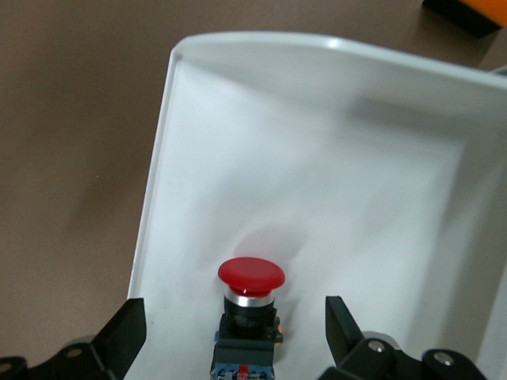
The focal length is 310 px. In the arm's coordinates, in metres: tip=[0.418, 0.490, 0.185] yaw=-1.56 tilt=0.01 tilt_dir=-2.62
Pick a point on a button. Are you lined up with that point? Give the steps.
Button: at (249, 309)
Spot straight below the gripper: (235, 300)
Gap right in the image ≈ 0.008 m
Gap up in the image ≈ -0.006 m
Image right, in the arm's axes = (cos(yaw), sin(yaw)) = (cos(-1.56), sin(-1.56)) = (0.011, -1.000)
Image up, in the arm's axes = (-sin(yaw), cos(yaw)) = (1.000, 0.011)
Move = gap right × image right + gap up × image up = 0.008 × (0.011, -1.000) + (-0.006) × (1.000, 0.011) = (-0.006, -0.008) m
Goal = tip + move = (0.418, 0.490) + (-0.006, -0.008) = (0.412, 0.482) m
Distance to move = √((-0.006)² + (-0.008)²) = 0.010 m
Lined up (within 0.02 m)? 0.010 < 0.02, so yes
